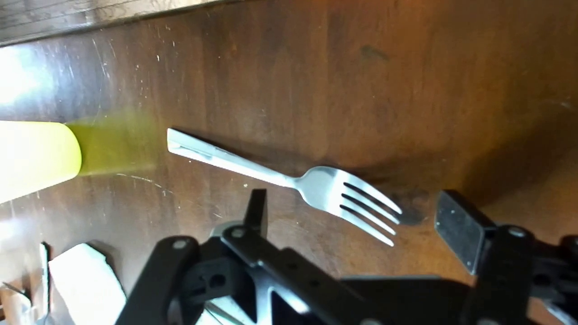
<question>The fork at pixel (316, 185) — depth? No need to be exact.</question>
<answer>20cm.</answer>
<question>Depth reading at the surface at (555, 90)? No need to be exact.</question>
<answer>13cm.</answer>
<question>How far off is the surface at (272, 15) from whoever took this picture? No need to be exact.</question>
<answer>19cm.</answer>
<question>Distance from camera to the surface at (226, 236): does it exceed 18cm? (Y/N)</question>
<answer>N.</answer>
<question>How far is the surface at (16, 65) from me, looking through this camera? No need to be exact.</question>
<answer>36cm.</answer>
<question>how far away is the surface at (212, 139) from the camera in this shot
No need to be exact.</question>
<answer>24cm.</answer>
<question>I want to know how far the surface at (212, 139) is from the fork at pixel (316, 185). No need to be exact.</question>
<answer>9cm.</answer>
